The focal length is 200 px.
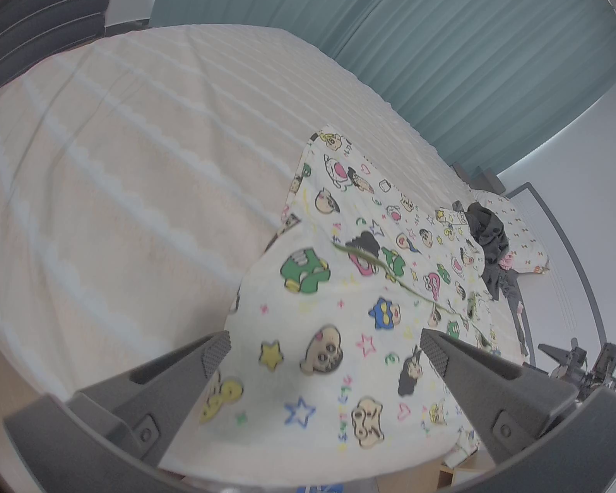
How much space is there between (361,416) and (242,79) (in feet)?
1.74

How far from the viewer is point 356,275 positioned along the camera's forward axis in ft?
0.69

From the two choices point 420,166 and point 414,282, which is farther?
point 420,166

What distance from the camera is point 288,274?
17.2 cm

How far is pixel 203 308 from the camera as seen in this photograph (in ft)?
0.45

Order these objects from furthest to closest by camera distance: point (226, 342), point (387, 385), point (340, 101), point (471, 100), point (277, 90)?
point (471, 100), point (340, 101), point (277, 90), point (387, 385), point (226, 342)

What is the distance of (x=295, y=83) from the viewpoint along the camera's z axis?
16.11 inches

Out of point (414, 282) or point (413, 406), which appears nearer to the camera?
point (413, 406)

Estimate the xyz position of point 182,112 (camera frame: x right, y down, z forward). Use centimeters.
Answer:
(-16.2, -16.5, 19.9)

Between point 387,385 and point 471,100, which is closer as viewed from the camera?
point 387,385

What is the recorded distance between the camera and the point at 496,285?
480 millimetres

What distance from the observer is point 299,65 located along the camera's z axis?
50.5 centimetres

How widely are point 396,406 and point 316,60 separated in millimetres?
1092

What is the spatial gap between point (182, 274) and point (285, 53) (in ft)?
2.54

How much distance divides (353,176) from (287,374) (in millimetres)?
294

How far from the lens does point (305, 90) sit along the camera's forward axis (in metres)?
0.42

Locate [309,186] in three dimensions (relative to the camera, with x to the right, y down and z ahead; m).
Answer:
(0.001, -0.076, 0.248)

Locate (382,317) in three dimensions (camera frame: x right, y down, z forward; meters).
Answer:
(0.085, 0.083, 0.216)

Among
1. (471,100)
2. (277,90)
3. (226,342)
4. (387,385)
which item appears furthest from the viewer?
(471,100)

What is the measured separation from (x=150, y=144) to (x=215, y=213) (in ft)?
0.35

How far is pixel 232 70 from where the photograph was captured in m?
0.30

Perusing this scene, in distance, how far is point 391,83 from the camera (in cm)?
103.1

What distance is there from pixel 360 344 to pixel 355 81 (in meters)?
1.14
